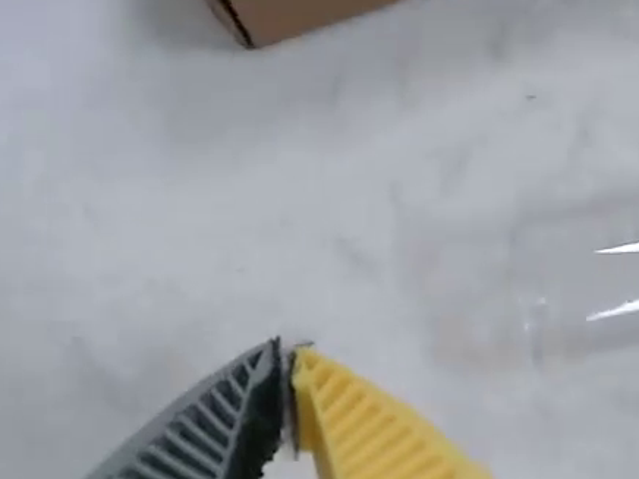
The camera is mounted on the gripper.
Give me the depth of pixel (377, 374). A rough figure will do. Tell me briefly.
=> About 7 inches.
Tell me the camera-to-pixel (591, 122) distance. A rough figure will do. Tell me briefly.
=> Estimated at 7 inches.
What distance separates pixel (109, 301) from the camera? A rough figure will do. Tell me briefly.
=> It's about 8 inches away.
